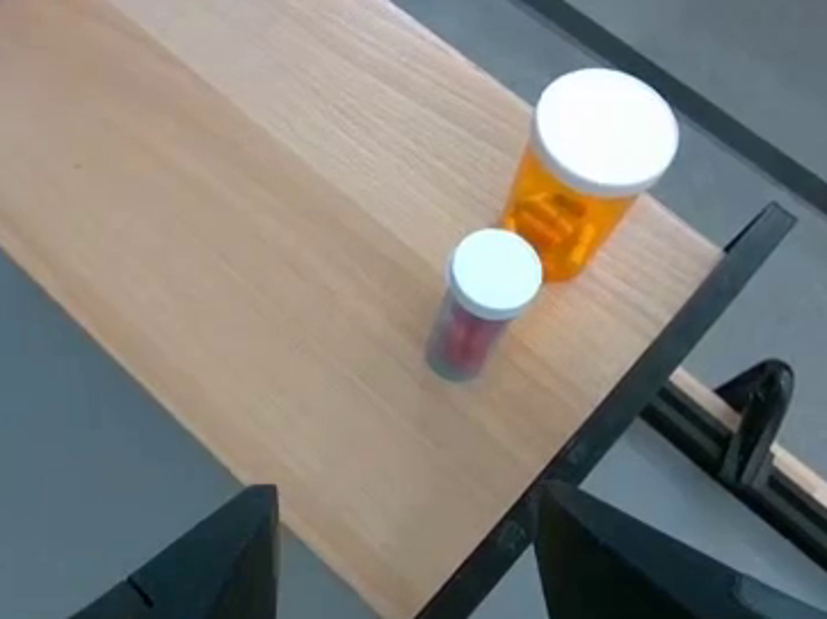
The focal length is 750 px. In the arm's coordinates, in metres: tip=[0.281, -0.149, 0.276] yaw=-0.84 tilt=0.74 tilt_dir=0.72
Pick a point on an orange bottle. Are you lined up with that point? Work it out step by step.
Orange bottle: pixel (599, 161)
Going straight down, the gripper lands at: (378, 617)
Error right in the image ≈ 0.063 m
Error up in the image ≈ 0.125 m
Image right, in the arm's axes = (cos(yaw), sin(yaw)) = (cos(-0.84), sin(-0.84)) = (0.667, -0.745)
Image up, in the arm's axes = (-sin(yaw), cos(yaw)) = (0.745, 0.667)
Move = error right · image right + error up · image up = 0.063 · (0.667, -0.745) + 0.125 · (0.745, 0.667) = (0.135, 0.036) m
Goal = tip + move = (0.281, -0.149) + (0.135, 0.036) = (0.416, -0.113) m
Distance to move = √(0.135² + 0.036²) = 0.140 m
Lined up (within 0.02 m)? 0.140 ≥ 0.02, so no
